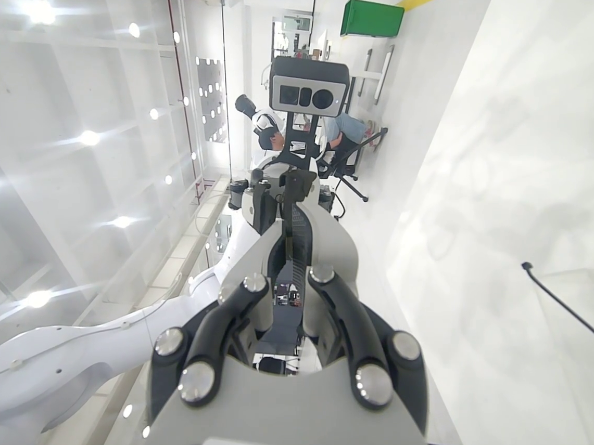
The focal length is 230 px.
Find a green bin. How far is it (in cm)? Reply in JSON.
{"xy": [363, 17], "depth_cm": 193.4}
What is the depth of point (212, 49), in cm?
607.5
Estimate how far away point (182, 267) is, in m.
5.854
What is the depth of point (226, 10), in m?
5.741
